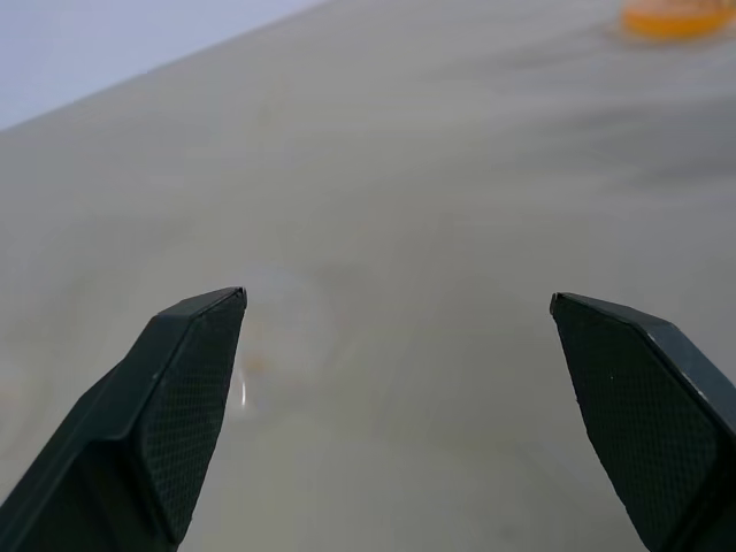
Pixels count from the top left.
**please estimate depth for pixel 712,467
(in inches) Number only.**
2.3

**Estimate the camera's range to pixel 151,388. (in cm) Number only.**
6.1

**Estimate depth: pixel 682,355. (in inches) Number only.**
2.6

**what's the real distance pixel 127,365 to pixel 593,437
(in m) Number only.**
0.081

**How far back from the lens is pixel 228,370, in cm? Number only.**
8.9

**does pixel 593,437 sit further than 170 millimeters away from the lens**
No.

